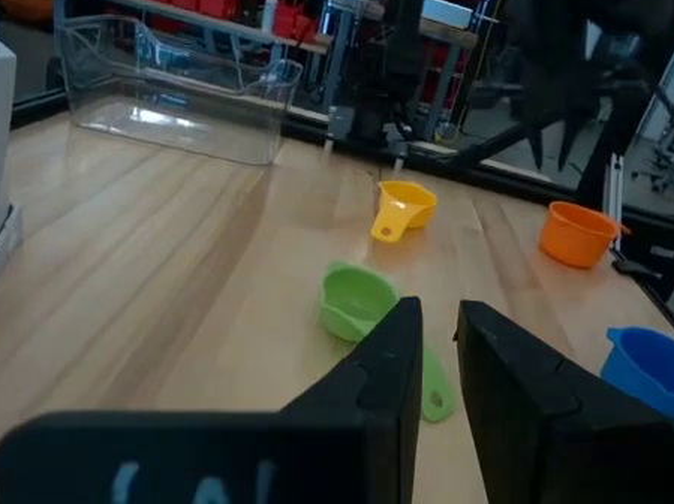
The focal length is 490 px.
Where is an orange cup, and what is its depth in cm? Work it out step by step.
Position in the image: (577, 234)
Opposite edges: (545, 225), (608, 247)
Size in the image = √((608 - 545)² + (247 - 225)²) = 67 px
True size ≈ 8.0 cm
Depth = focal length × true size / size in the image = 490 × 8.0 / 67 = 58.5 cm
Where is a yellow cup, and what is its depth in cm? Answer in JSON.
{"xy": [408, 202], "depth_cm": 52.4}
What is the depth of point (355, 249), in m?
0.479
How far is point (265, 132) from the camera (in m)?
0.590
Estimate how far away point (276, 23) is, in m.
2.831
